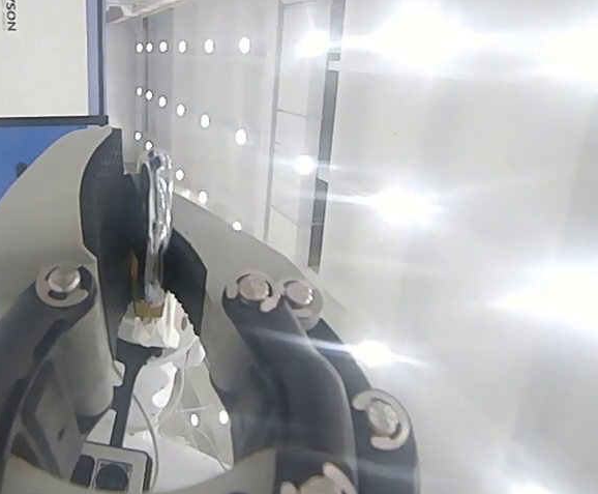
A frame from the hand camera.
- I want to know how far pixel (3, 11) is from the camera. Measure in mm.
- 2431 mm
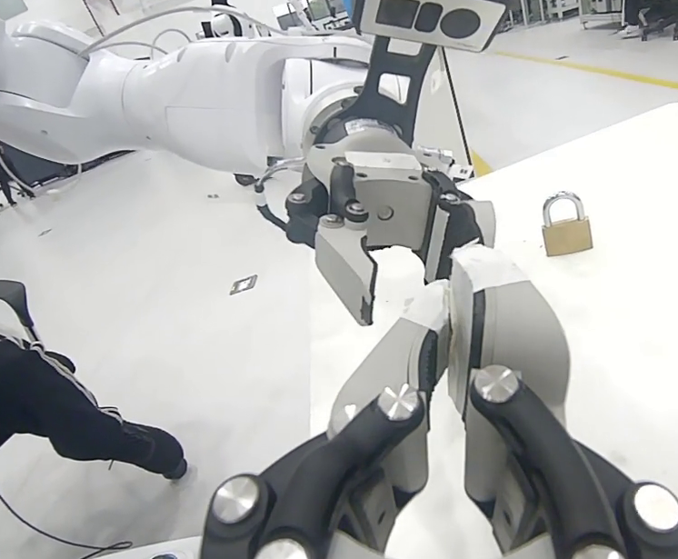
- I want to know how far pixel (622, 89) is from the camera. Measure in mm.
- 2707 mm
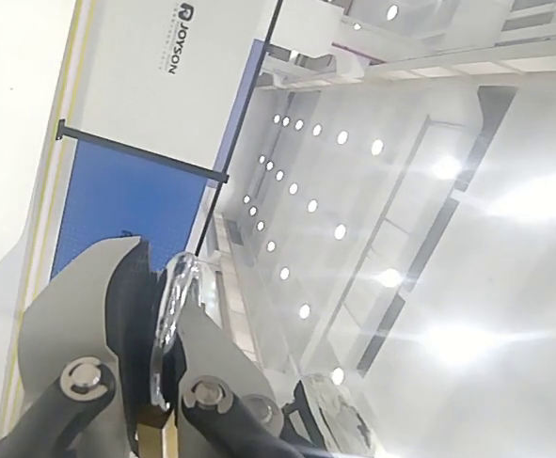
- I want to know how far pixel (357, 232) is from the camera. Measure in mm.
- 6470 mm
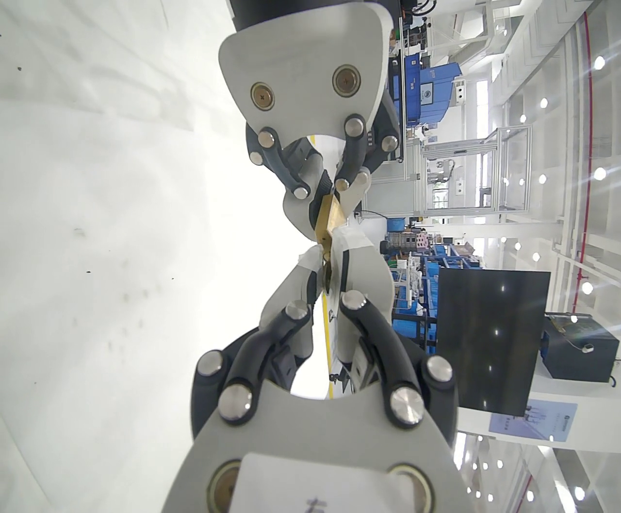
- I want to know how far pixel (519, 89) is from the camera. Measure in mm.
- 4743 mm
